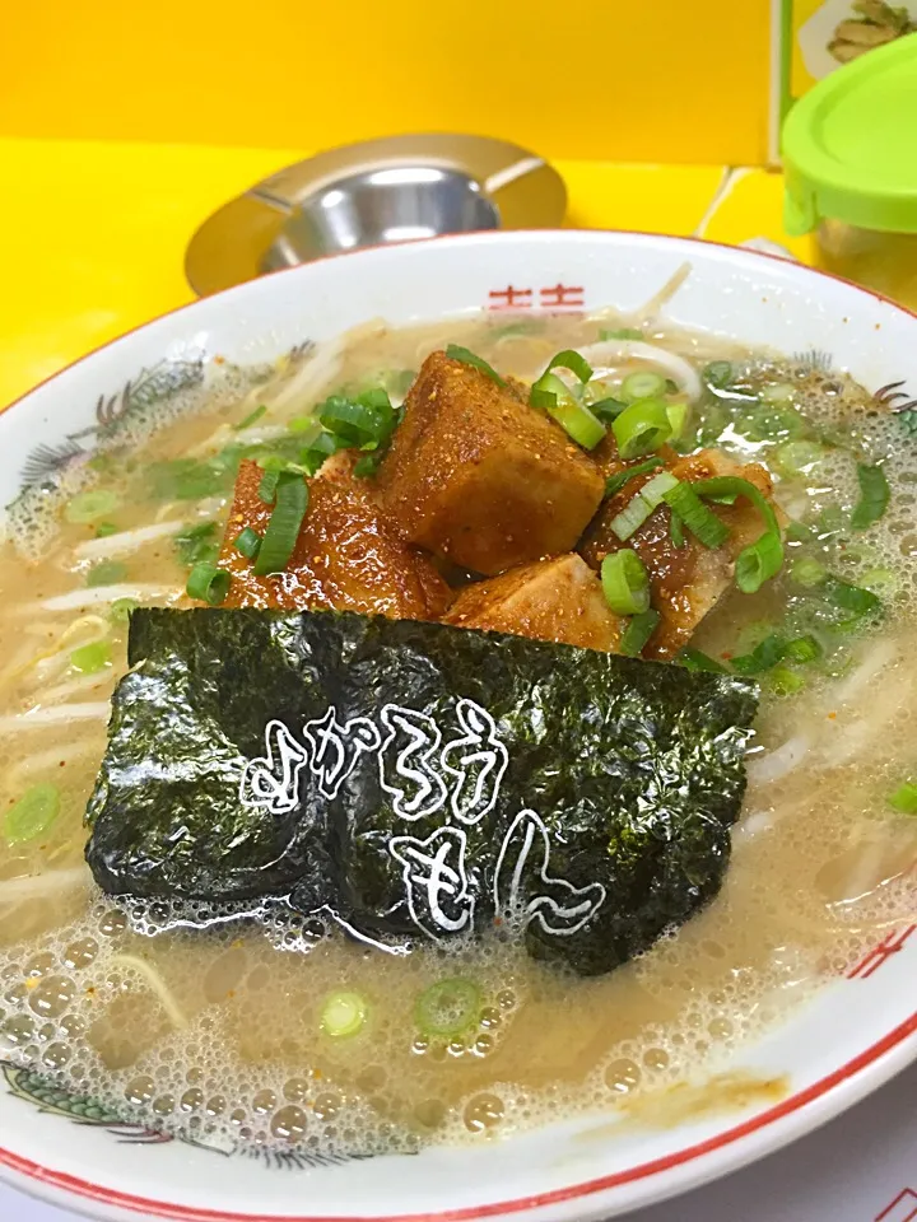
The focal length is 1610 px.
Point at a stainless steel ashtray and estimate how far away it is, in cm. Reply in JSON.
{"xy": [372, 204], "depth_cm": 43.9}
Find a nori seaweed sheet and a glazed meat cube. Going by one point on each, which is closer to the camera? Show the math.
Nori seaweed sheet: pixel (418, 792), depth ≈ 24.8 cm
Glazed meat cube: pixel (334, 556), depth ≈ 28.9 cm
Depths: 24.8 < 28.9
Closer to the camera: nori seaweed sheet
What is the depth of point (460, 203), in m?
0.432
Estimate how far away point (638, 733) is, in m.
0.251
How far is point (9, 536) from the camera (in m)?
0.338
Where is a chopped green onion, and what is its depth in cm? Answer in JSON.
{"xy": [758, 551], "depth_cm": 28.1}
